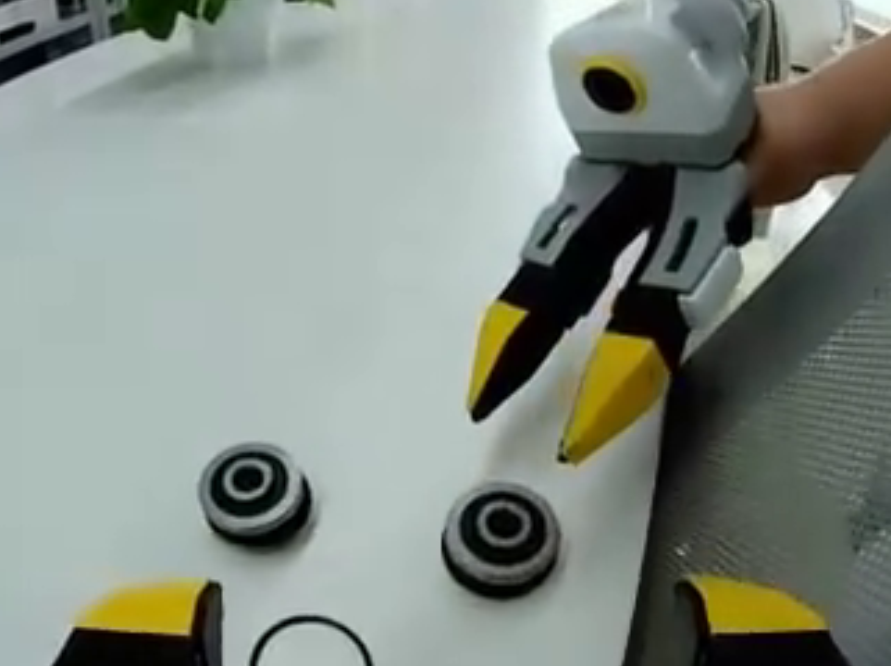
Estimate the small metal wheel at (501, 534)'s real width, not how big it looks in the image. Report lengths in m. 0.042
